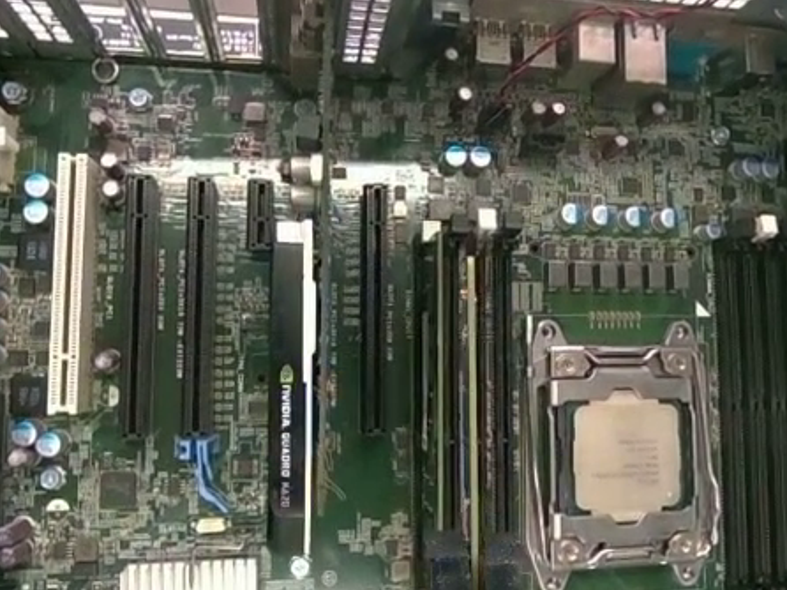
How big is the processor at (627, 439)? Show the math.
Actual size ≈ 4.8 cm
Opposite edges: (627, 393), (627, 521)
Size in pixels = 521 − 393 = 128 px
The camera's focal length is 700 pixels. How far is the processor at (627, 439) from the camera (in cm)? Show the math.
Depth = focal length × actual size ÷ size in pixels = 700 × 4.8 ÷ 128 = 26.2 cm
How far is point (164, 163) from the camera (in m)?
0.249
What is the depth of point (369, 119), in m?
0.264
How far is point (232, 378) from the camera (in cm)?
24.6
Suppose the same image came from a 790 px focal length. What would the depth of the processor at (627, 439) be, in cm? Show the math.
Depth = focal length × actual size ÷ size in pixels = 790 × 4.8 ÷ 128 = 29.6 cm
